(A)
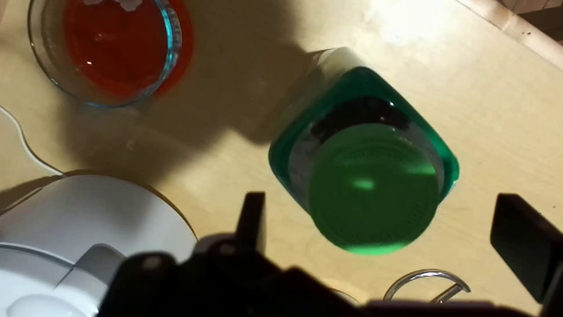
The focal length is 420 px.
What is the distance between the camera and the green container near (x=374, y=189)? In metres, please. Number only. 0.173
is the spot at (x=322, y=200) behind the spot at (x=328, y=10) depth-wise no
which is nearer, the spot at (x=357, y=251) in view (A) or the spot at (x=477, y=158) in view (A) spot at (x=357, y=251) in view (A)
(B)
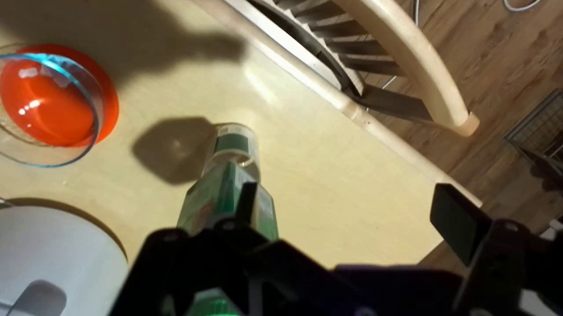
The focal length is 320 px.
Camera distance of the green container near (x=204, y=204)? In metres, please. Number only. 0.309
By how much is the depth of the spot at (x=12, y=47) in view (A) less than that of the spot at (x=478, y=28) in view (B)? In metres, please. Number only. 0.765
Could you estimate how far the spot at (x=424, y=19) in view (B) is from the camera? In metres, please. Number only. 1.256
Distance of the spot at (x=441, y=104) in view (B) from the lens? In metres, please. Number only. 0.460
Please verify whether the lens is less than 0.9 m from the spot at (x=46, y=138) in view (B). yes
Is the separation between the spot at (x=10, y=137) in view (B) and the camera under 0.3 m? no
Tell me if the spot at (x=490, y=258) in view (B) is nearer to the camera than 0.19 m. yes
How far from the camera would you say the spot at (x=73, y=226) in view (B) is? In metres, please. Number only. 0.511
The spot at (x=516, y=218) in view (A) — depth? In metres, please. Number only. 0.138
